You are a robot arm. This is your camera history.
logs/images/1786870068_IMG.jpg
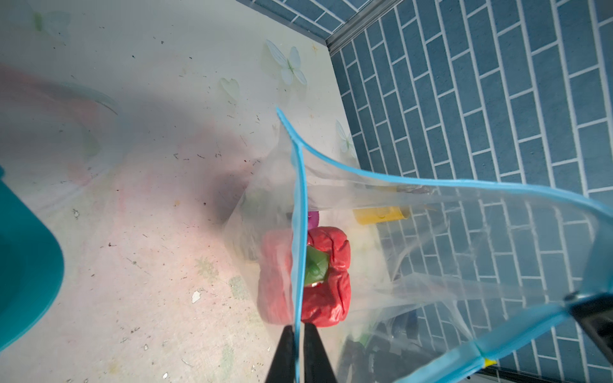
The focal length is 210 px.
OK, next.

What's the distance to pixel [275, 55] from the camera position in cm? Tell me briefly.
The range from the camera to pixel [275, 55] is 43.4 cm.

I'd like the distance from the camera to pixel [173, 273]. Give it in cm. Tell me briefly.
The depth of pixel [173, 273] is 24.2 cm.

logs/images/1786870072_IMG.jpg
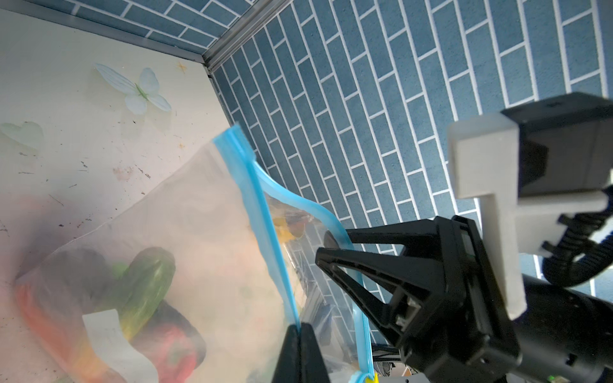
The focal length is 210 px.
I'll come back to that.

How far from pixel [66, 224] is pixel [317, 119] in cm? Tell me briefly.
From pixel [317, 119] to pixel [66, 224] it is 52.1 cm.

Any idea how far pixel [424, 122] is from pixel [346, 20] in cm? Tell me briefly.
Between pixel [424, 122] and pixel [346, 20], the distance is 27.9 cm.

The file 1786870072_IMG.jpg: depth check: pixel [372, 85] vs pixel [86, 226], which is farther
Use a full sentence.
Of pixel [372, 85] and pixel [86, 226], the one sitting further away is pixel [372, 85].

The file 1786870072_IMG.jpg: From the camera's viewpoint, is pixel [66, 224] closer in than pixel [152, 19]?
Yes.

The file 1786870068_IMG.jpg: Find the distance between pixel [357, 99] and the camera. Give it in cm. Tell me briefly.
The depth of pixel [357, 99] is 67.0 cm.

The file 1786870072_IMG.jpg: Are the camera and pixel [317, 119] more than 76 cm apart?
No.

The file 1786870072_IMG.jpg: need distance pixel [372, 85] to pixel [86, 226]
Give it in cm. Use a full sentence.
The real-world distance between pixel [372, 85] and pixel [86, 226] is approximately 58.6 cm.

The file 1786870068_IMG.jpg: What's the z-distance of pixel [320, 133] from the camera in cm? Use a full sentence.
The estimated depth of pixel [320, 133] from the camera is 51.1 cm.

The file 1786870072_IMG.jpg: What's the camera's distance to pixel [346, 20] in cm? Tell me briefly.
The range from the camera to pixel [346, 20] is 48.1 cm.

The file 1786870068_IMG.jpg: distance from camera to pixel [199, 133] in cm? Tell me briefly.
Measured from the camera, pixel [199, 133] is 29.1 cm away.

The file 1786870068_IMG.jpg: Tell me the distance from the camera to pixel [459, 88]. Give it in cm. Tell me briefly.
The picture puts pixel [459, 88] at a depth of 52.0 cm.

